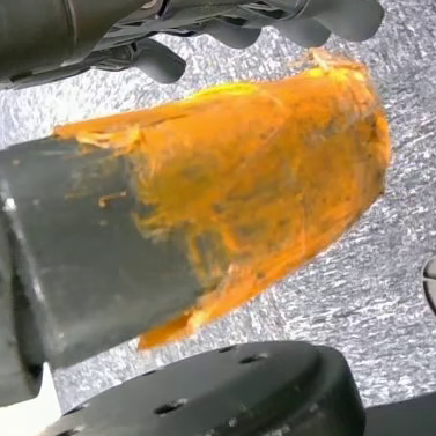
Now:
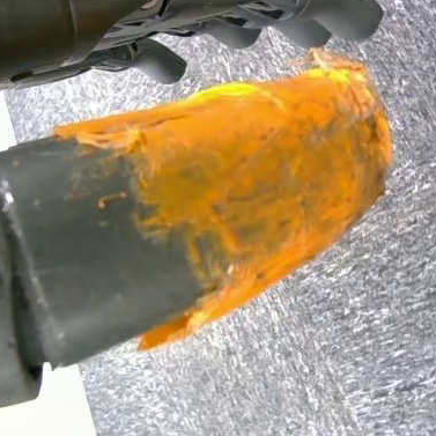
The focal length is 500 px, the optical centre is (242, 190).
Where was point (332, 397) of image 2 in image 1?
[274, 322]
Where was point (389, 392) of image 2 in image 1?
[326, 319]
